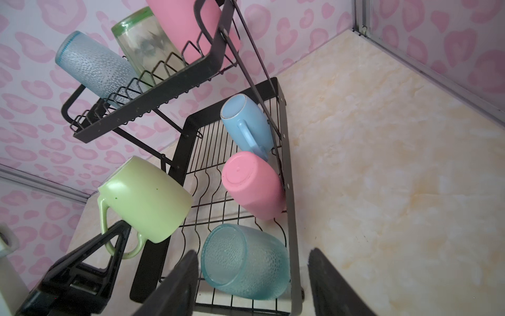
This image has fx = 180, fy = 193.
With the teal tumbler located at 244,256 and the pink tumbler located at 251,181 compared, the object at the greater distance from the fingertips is the pink tumbler.
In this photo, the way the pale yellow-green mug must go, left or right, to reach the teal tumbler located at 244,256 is right.
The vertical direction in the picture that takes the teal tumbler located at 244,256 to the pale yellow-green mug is up.
